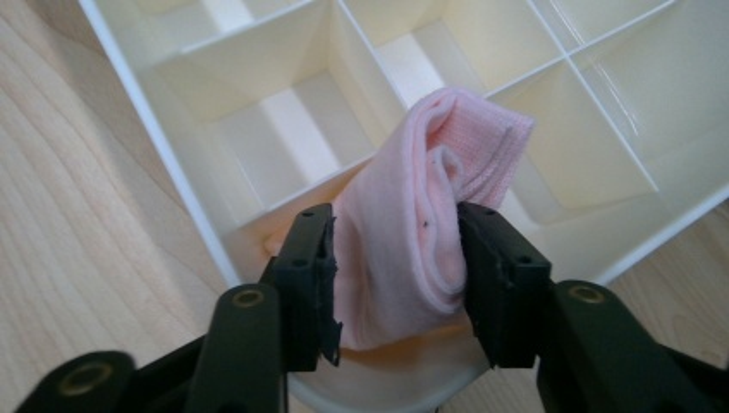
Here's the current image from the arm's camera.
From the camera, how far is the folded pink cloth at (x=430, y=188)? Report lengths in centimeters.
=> 8.3 centimeters
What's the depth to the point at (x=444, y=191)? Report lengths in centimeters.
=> 8.3 centimeters
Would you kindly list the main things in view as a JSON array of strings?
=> ["gripper", "pink cloth", "divided tray", "wooden surface"]
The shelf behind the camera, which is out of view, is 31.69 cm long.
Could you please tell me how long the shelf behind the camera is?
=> It is 31.69 cm long.
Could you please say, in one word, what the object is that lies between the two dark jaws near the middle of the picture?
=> Cloth
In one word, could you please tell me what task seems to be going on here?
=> Sorting
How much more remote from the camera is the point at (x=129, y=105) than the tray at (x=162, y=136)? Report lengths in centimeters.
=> 8.0 centimeters
